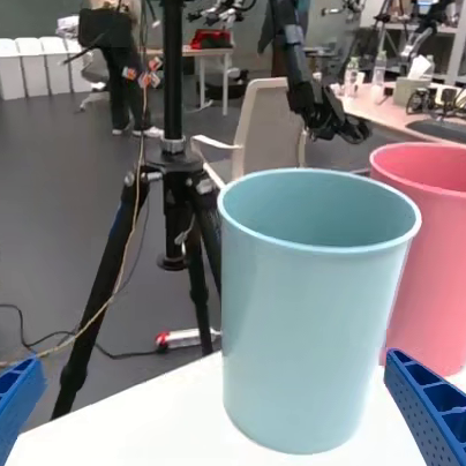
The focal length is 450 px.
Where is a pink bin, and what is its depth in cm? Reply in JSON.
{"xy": [449, 255], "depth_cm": 42.7}
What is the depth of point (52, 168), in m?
3.600
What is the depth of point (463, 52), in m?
6.481
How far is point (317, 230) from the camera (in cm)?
45.8
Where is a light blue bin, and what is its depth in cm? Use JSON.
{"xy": [314, 310], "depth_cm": 33.3}
